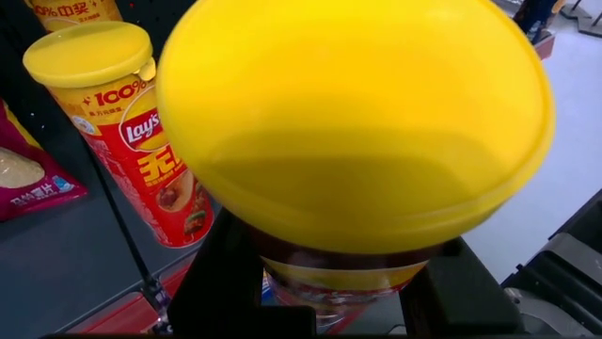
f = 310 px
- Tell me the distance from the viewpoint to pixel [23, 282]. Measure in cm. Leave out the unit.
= 29.4
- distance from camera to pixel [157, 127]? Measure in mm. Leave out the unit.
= 205
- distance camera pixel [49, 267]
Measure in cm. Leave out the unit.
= 30.2
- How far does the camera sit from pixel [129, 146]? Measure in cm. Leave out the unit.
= 20.3
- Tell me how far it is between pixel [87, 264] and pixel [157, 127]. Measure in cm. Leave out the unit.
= 19.4
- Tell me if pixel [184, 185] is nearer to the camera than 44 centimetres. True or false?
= true
